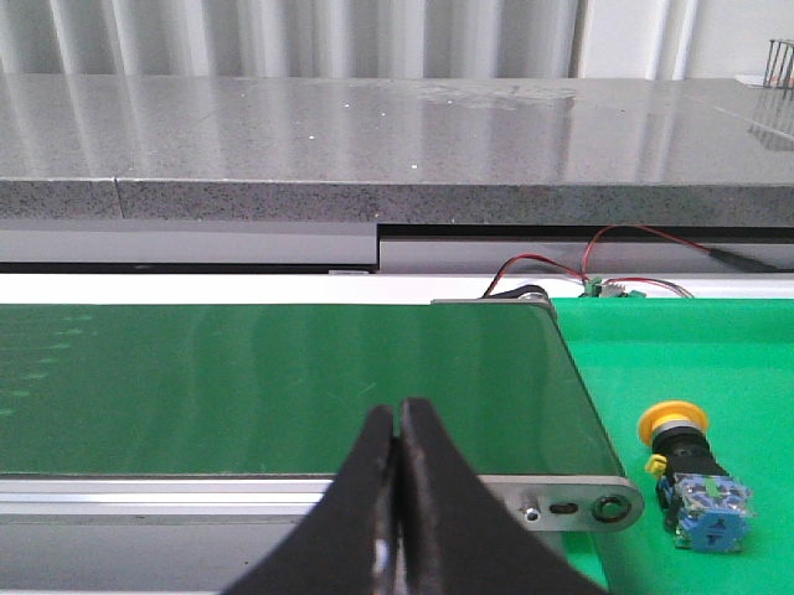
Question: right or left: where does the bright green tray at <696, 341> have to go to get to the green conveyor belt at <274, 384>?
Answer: left

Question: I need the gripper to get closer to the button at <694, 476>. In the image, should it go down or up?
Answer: down

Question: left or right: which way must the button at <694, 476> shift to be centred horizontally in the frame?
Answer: left

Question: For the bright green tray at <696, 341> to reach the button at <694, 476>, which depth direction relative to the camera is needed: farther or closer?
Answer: closer

